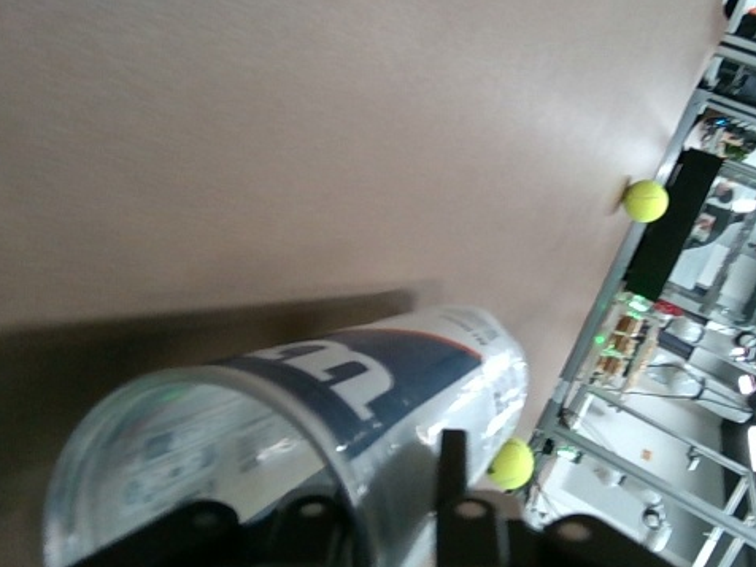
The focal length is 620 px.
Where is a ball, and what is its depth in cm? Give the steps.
Position in the image: (645, 199)
Edges: (645, 180), (645, 221)
Span in pixels = 221 − 180 = 41 px
True span ≈ 6.6 cm
Depth = focal length × true span / span in pixels = 620 × 6.6 / 41 = 99.8 cm
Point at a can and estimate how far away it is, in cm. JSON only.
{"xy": [345, 410], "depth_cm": 13.0}
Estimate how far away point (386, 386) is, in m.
0.149
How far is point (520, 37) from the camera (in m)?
0.288
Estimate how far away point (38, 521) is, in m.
0.145
